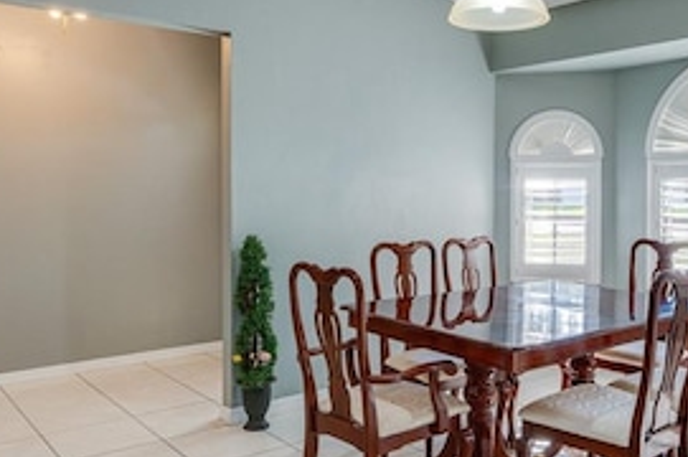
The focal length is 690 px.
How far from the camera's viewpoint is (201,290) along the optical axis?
5688 millimetres

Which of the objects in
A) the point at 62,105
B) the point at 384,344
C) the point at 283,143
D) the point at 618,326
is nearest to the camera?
the point at 618,326

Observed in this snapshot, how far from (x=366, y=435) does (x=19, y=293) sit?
3302 mm

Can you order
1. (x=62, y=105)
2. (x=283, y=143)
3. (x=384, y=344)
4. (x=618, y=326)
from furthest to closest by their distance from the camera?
(x=62, y=105) > (x=283, y=143) > (x=384, y=344) > (x=618, y=326)

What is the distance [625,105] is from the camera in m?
4.99

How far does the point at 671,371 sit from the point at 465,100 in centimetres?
307

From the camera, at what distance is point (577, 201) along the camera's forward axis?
5184 millimetres

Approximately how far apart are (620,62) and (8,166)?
14.0ft

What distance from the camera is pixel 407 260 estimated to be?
3.76 m

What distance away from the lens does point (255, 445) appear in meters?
3.74

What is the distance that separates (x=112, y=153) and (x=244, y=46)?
168 centimetres

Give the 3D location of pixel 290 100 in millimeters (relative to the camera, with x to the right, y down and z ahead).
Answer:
(-303, -790, 4250)

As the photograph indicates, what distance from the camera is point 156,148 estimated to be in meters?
5.41

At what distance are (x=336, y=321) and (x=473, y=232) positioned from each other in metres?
2.85

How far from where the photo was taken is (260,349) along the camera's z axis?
394 centimetres

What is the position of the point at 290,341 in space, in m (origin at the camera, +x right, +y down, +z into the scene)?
(-0.30, 0.69, 4.37)

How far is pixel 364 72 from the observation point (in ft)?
14.9

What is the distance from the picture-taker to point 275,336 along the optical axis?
413cm

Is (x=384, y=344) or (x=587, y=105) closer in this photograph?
(x=384, y=344)

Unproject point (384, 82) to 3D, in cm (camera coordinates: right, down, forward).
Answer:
(30, -100, 465)

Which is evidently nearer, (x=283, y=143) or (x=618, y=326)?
(x=618, y=326)

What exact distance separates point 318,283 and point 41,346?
126 inches

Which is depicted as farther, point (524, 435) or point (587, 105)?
point (587, 105)
